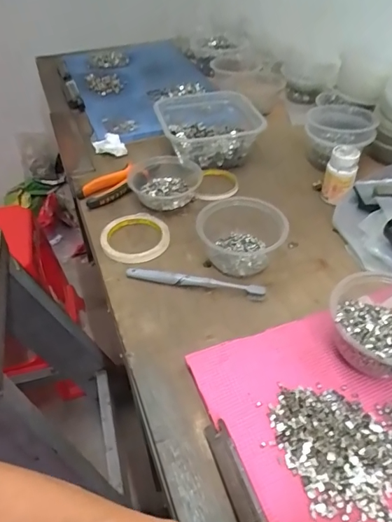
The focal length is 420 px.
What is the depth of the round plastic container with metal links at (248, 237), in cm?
56.4
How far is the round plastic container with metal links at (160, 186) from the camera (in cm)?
66.9
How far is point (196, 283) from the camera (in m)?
0.533
